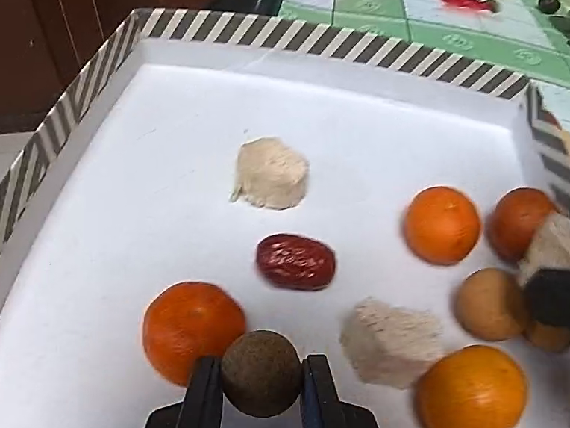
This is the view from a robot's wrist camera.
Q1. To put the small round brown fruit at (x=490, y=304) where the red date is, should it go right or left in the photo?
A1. left

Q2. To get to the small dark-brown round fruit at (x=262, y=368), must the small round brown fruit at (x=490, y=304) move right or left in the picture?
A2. left

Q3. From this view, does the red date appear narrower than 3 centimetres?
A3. Yep

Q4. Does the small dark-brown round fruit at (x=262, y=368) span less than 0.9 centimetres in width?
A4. Nope

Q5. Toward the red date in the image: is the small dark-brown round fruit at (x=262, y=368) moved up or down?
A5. up

